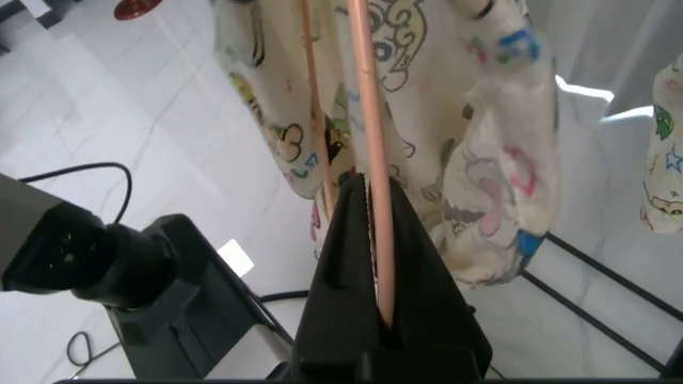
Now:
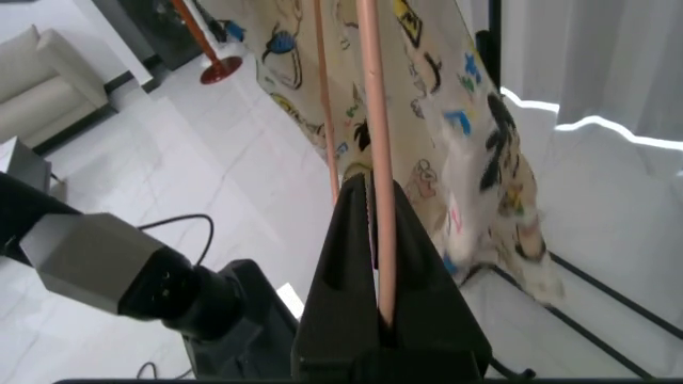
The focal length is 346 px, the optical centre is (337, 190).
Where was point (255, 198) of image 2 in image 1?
[189, 151]
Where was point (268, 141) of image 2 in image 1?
[200, 87]
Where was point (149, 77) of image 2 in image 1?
[47, 8]
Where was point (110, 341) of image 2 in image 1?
[29, 314]
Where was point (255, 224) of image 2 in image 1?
[191, 178]
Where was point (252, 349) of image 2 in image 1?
[189, 313]
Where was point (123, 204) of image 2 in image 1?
[27, 161]
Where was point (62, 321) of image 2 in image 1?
out of view
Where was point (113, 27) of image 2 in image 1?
out of view
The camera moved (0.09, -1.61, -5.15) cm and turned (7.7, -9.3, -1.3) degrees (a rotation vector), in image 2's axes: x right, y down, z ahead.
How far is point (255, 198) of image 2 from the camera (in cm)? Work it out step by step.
Same point in image 1: (189, 151)
Lens distortion: small
With the camera's turn undone = (189, 151) rotated by (-7.7, 9.3, 1.3) degrees = (253, 196)
Disparity in x = 253 - 255 = -2 px, too small to triangulate
Depth by eye ≈ 170.1 cm
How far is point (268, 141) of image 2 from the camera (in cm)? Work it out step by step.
Same point in image 1: (200, 87)
Lens distortion: small
With the camera's turn undone = (200, 87) rotated by (-7.7, 9.3, 1.3) degrees = (266, 137)
Disparity in y = 137 - 141 = -4 px, too small to triangulate
Depth by eye ≈ 198.0 cm
